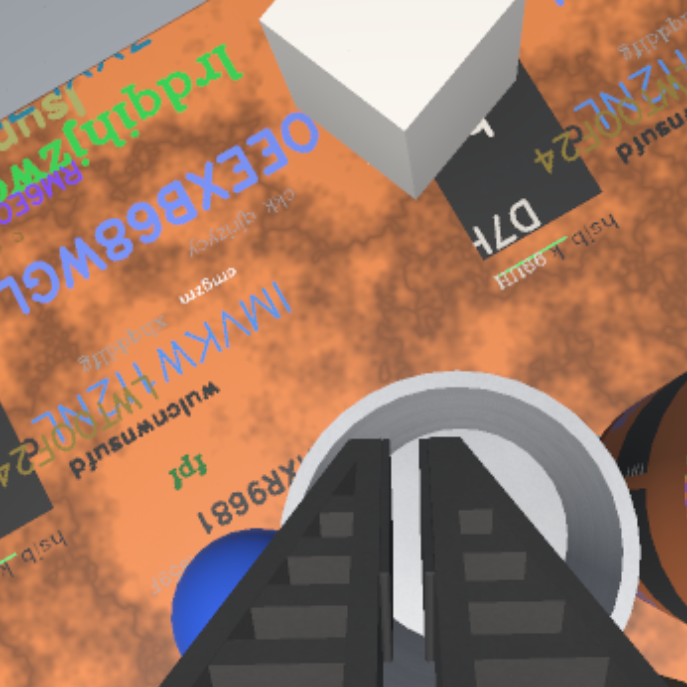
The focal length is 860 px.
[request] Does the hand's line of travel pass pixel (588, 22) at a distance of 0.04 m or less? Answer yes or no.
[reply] No
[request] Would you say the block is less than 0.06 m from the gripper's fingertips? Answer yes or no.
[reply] No
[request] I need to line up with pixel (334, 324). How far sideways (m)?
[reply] 0.019 left
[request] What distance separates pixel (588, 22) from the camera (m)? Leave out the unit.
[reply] 0.259
